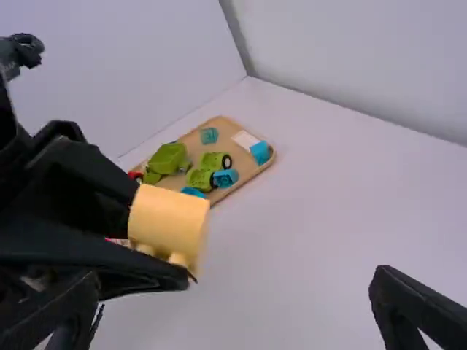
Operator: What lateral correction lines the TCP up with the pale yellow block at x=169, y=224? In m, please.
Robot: Left 0.028 metres
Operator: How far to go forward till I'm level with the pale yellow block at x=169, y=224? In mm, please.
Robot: 29 millimetres
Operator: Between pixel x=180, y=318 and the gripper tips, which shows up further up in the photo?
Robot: The gripper tips
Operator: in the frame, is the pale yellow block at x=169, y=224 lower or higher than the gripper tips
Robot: Higher
